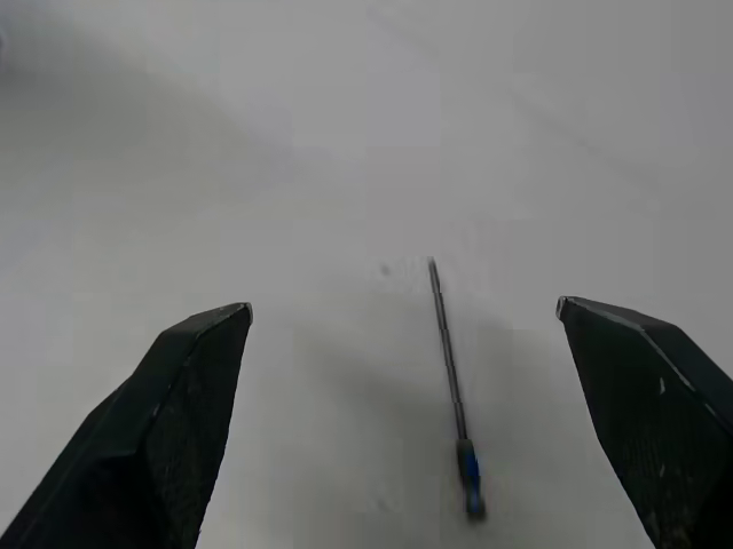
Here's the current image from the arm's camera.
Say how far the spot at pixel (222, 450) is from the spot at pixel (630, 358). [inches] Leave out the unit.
3
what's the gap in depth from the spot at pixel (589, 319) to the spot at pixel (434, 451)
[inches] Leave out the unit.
3
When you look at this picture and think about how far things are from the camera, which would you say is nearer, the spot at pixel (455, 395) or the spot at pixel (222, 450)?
spot at pixel (222, 450)
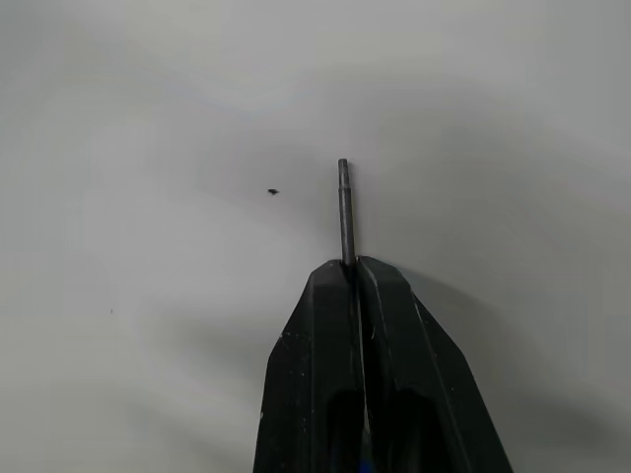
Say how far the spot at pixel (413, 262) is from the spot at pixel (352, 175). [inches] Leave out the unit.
1
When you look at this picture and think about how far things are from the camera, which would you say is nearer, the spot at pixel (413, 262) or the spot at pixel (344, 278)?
spot at pixel (344, 278)
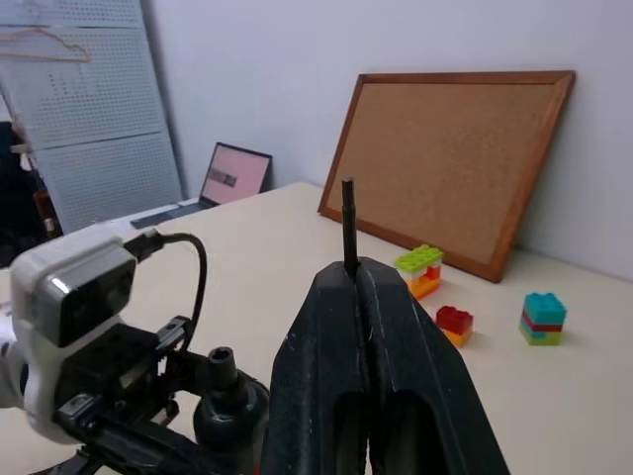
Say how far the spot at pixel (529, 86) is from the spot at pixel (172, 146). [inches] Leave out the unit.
50
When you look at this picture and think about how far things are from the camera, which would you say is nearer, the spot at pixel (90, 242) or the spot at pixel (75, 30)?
spot at pixel (90, 242)
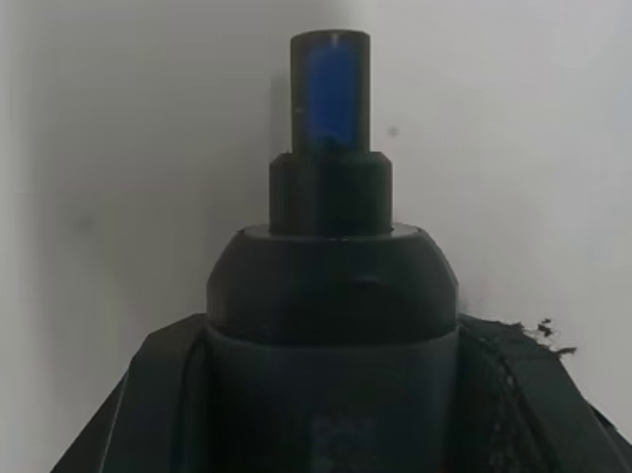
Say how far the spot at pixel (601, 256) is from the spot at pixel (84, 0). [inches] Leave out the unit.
3
